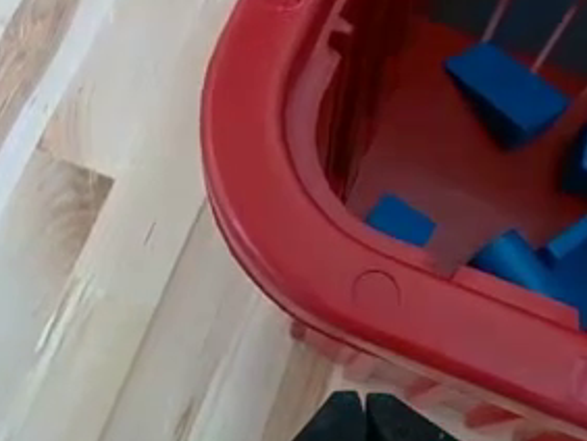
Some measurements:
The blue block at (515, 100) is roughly 3.3 centimeters across.
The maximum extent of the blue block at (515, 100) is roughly 5.9 centimeters.
